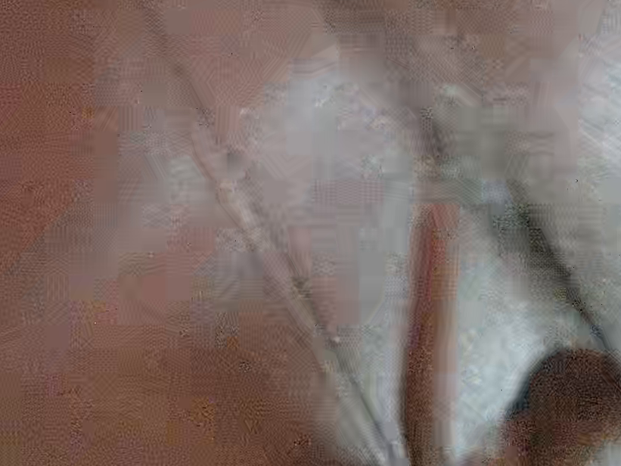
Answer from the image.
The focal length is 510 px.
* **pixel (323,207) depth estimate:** 76 mm.
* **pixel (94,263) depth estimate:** 77 mm.
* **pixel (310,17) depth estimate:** 70 mm.
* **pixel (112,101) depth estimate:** 74 mm.
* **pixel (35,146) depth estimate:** 75 mm.
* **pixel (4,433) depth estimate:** 81 mm.
